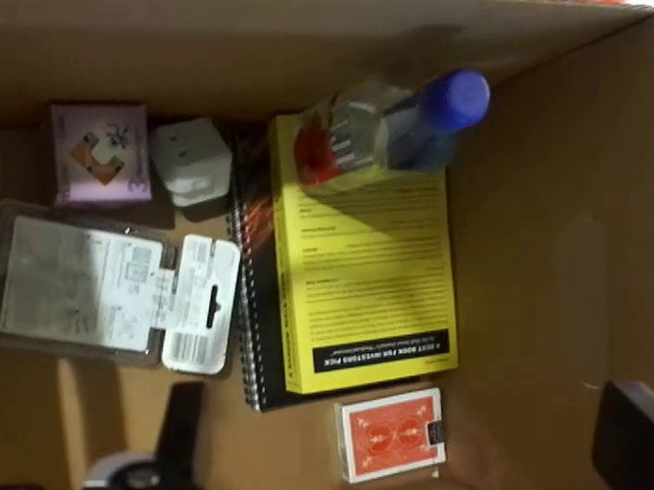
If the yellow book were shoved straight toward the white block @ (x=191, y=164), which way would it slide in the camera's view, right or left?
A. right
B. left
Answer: B. left
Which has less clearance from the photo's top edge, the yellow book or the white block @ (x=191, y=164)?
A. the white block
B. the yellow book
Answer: A. the white block
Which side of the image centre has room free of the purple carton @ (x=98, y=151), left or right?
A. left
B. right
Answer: B. right
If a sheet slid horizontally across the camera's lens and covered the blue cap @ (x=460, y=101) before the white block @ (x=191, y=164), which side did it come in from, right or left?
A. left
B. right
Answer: B. right
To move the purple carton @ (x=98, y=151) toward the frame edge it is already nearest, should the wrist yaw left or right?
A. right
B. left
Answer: A. right
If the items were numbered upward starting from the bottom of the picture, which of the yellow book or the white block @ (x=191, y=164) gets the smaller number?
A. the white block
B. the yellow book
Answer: B. the yellow book
